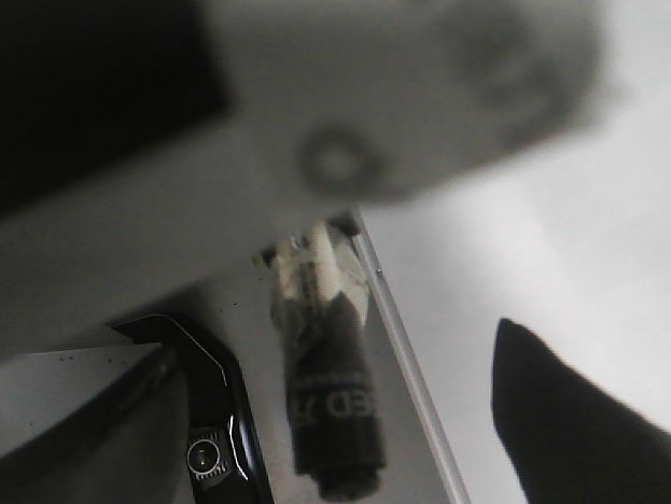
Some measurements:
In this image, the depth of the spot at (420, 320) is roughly 37.9 centimetres.
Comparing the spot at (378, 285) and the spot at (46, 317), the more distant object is the spot at (378, 285).
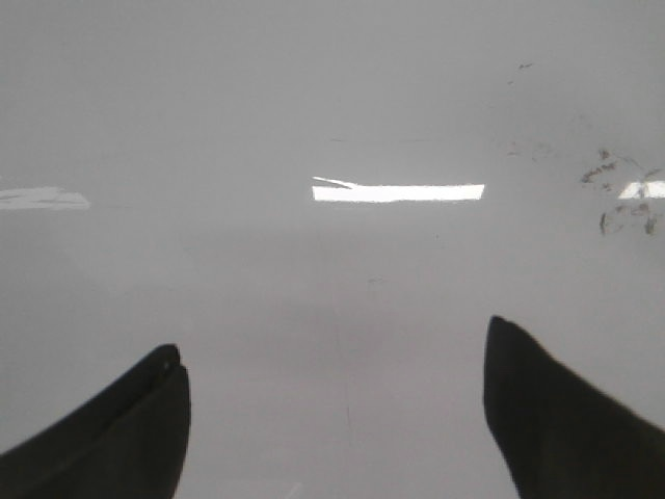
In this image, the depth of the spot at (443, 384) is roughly 36.7 centimetres.
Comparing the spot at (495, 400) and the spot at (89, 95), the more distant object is the spot at (89, 95).
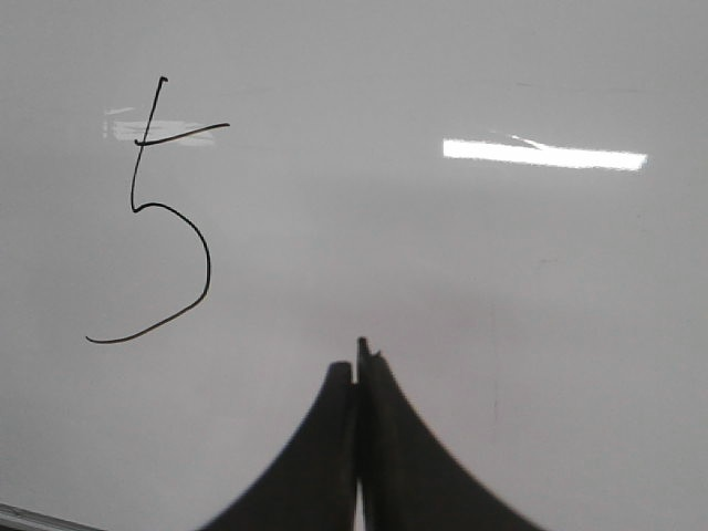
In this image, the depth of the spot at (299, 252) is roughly 36.0 centimetres.
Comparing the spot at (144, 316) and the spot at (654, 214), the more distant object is the spot at (144, 316).
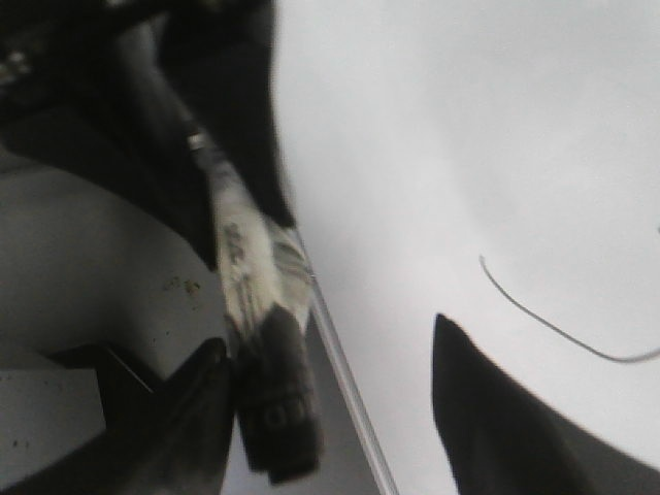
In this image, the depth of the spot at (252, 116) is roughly 11.8 centimetres.
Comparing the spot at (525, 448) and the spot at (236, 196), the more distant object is the spot at (236, 196).
